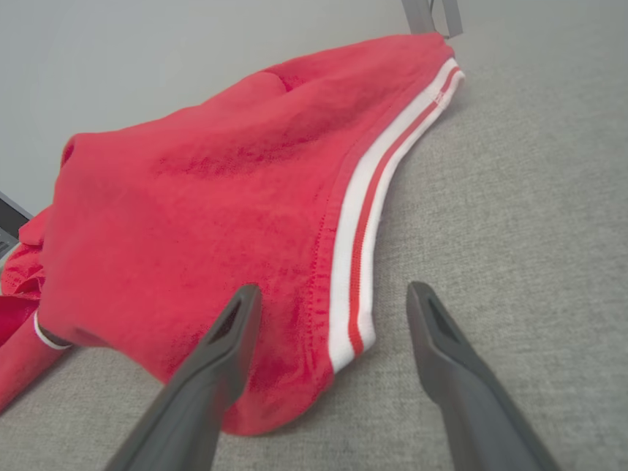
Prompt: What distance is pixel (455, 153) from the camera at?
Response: Roughly 16.3 cm

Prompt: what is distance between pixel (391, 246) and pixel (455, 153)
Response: Roughly 5.7 cm

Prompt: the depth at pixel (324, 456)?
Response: Roughly 9.9 cm

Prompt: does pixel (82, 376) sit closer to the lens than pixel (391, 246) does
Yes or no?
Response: No

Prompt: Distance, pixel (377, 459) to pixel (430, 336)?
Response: Roughly 3.9 cm

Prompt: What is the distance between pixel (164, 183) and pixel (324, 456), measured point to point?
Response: Roughly 11.1 cm

